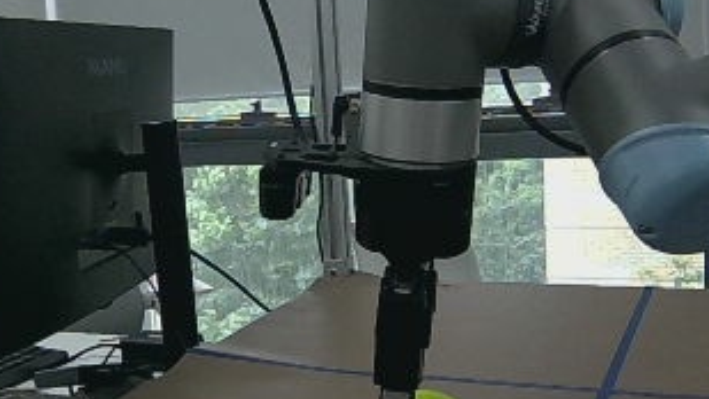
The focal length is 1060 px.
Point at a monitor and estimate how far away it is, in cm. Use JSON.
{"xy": [63, 92], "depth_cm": 109.2}
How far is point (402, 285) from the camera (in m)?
0.64
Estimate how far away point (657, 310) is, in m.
1.14
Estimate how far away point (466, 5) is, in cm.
59.2
